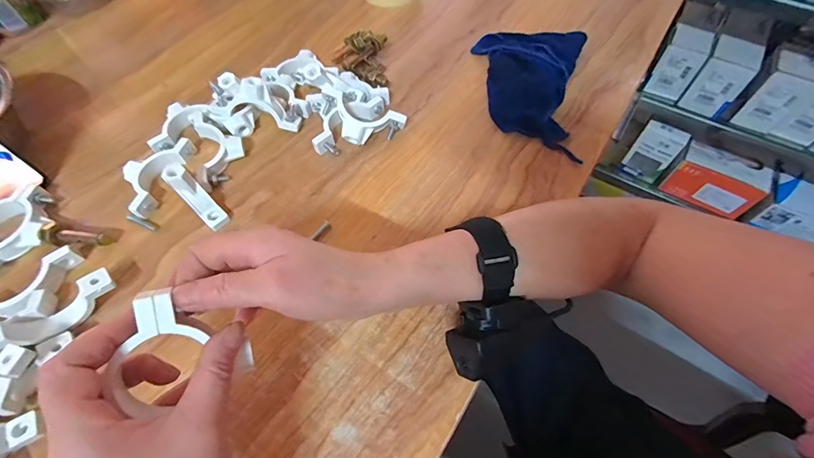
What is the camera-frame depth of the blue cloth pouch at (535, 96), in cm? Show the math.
Opposite edges: (577, 31), (578, 164)
True span across the line of sight ≈ 14.5 cm
Span in pixels = √((578 - 577)² + (164 - 31)²) = 133 px
Focal length ≈ 380 px
Depth = focal length × true span / span in pixels = 380 × 14.5 / 133 = 41.4 cm
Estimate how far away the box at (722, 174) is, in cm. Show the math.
Opposite edges: (678, 165), (765, 198)
True span across the line of sight ≈ 20.2 cm
Span in pixels = √((765 - 678)² + (198 - 165)²) = 93 px
Depth = focal length × true span / span in pixels = 380 × 20.2 / 93 = 82.5 cm
